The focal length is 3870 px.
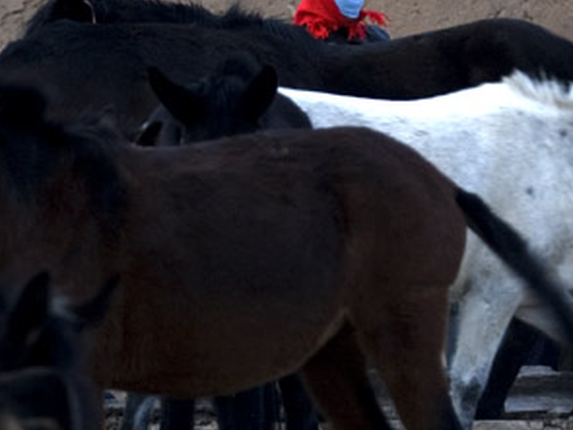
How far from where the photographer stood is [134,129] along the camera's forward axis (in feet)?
51.8

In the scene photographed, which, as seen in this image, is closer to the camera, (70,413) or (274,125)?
(70,413)

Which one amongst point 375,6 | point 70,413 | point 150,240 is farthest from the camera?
point 375,6

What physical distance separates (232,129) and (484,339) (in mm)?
1799

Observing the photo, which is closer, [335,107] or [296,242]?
[296,242]

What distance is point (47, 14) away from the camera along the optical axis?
17.4 meters

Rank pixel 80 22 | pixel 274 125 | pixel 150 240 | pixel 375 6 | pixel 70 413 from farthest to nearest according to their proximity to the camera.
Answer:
pixel 375 6
pixel 80 22
pixel 274 125
pixel 150 240
pixel 70 413

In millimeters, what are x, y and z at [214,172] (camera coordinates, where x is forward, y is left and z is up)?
(11467, 213, 127)

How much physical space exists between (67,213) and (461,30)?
7394mm

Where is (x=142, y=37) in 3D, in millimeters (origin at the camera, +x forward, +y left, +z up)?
(16048, 596, 732)

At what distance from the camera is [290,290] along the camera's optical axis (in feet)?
37.1

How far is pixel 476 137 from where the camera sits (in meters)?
14.8

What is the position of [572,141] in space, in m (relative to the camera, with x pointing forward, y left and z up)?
(15.03, -1.11, 0.29)

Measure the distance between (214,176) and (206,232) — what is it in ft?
0.83

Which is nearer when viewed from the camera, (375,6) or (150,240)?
(150,240)

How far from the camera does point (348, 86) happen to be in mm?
18051

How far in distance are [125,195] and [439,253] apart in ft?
3.52

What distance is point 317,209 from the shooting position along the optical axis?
11.5 m

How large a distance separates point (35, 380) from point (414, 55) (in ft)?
33.4

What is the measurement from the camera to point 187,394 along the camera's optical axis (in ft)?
37.3

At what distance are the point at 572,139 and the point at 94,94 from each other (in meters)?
2.05

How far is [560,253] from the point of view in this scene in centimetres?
1494

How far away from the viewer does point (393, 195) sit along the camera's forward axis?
11.7 metres
